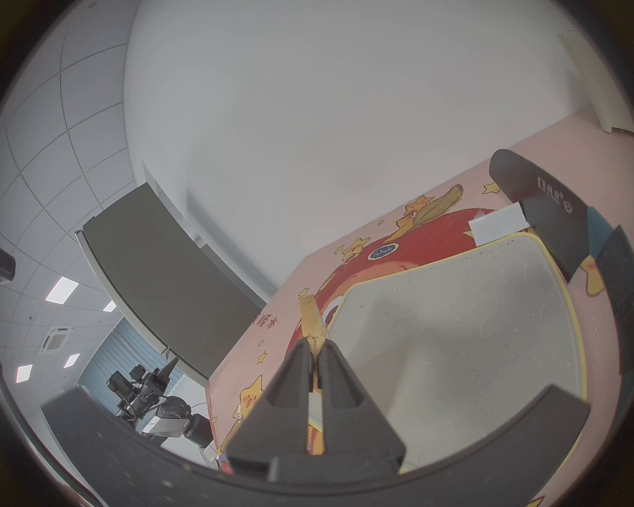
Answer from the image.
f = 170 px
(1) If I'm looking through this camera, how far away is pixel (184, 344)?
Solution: approx. 61.3 cm
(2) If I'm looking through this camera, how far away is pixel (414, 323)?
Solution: approx. 14.1 cm
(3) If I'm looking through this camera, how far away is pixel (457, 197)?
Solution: approx. 23.4 cm
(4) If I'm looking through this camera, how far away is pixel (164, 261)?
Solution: approx. 67.1 cm
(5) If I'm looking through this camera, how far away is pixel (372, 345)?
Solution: approx. 15.8 cm
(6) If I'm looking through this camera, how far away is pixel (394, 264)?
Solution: approx. 24.4 cm
